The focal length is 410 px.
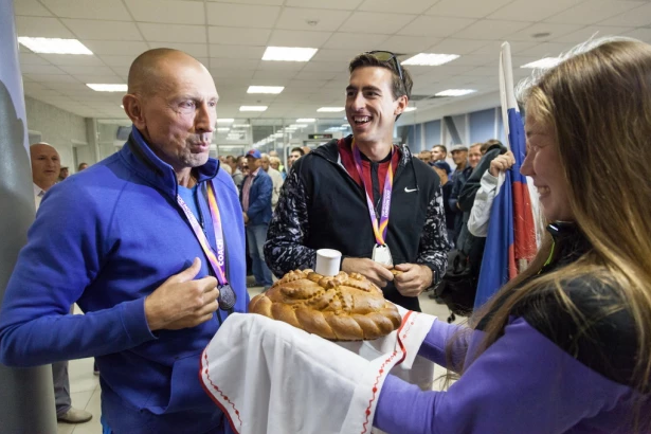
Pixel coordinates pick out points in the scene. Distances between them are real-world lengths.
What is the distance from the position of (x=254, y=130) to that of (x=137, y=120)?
14820 millimetres

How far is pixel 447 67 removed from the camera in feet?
27.4

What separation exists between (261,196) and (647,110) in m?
4.84

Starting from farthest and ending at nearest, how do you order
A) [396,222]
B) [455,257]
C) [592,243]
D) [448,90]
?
1. [448,90]
2. [455,257]
3. [396,222]
4. [592,243]

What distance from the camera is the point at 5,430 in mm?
1307

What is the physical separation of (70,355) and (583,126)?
3.68 feet

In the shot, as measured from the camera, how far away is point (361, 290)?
960 millimetres

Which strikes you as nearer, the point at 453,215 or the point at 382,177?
the point at 382,177

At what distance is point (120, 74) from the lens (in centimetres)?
797

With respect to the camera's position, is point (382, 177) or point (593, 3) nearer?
point (382, 177)

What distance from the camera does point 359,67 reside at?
5.38 feet

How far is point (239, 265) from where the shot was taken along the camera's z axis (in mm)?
1226

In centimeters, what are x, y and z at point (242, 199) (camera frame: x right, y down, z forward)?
(-117, -25, 578)

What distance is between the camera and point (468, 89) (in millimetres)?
11049

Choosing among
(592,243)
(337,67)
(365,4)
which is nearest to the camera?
(592,243)

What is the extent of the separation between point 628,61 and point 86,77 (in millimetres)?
9477

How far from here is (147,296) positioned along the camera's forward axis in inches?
36.0

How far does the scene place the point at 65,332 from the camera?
0.88 metres

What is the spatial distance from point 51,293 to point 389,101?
129 cm

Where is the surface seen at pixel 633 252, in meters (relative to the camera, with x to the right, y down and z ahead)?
(0.49, 0.06, 0.65)

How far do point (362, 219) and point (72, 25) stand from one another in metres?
5.63

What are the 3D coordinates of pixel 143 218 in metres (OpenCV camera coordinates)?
(-0.45, 0.00, 1.00)

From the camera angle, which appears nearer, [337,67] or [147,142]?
[147,142]
